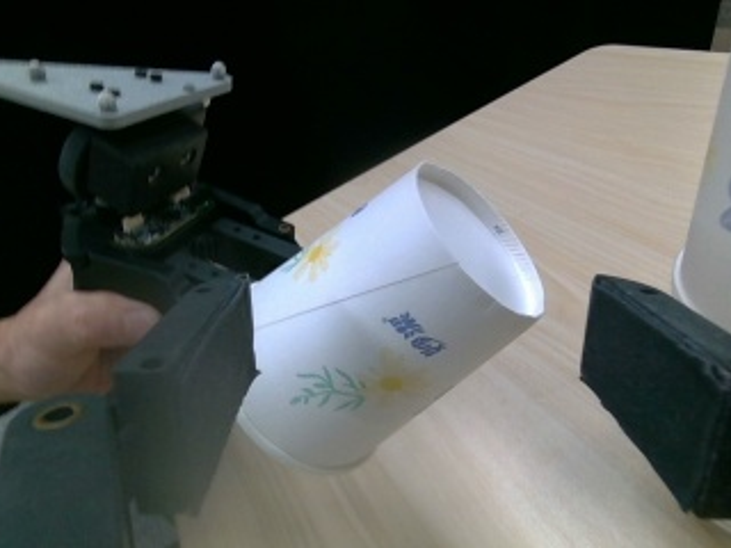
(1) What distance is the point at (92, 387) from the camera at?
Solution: roughly 22.4 centimetres
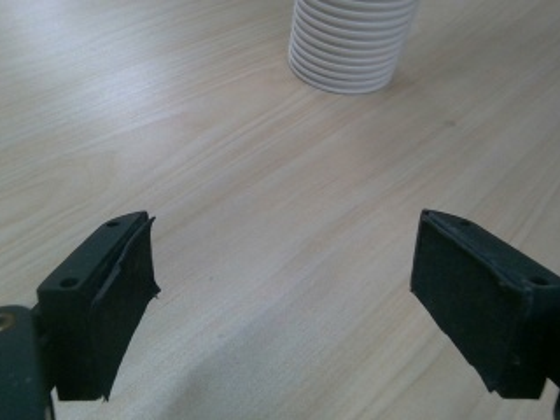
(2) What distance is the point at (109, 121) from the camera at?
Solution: roughly 21.2 centimetres
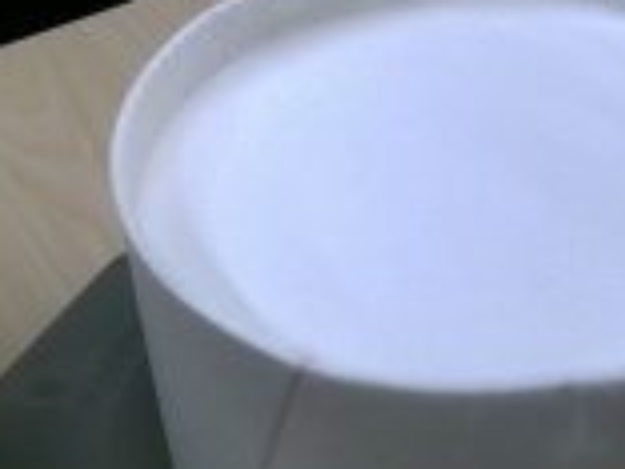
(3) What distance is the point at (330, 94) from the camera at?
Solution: roughly 7.8 centimetres
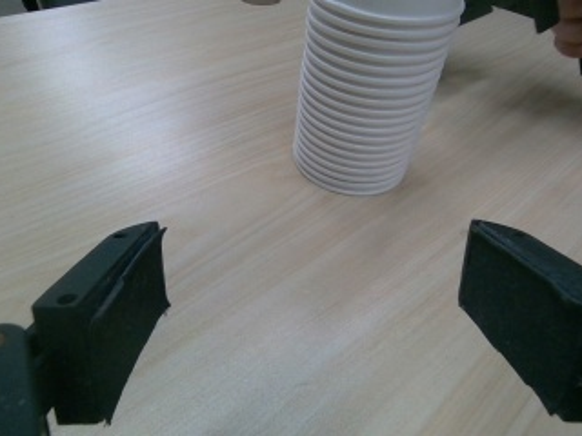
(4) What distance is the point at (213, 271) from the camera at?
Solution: roughly 19.0 centimetres
